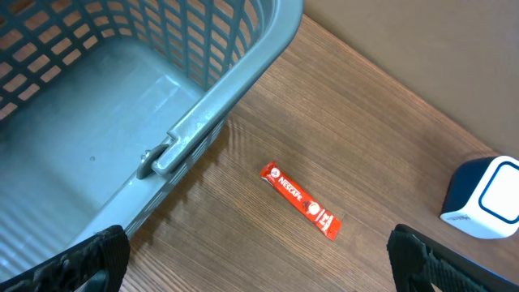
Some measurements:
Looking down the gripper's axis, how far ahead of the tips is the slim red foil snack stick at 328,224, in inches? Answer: about 10.0 inches
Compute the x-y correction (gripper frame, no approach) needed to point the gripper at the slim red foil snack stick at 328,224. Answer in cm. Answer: right by 11.1 centimetres and down by 22.5 centimetres
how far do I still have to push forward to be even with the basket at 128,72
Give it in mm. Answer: about 355 millimetres
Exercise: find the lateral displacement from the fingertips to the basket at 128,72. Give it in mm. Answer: left by 209 millimetres
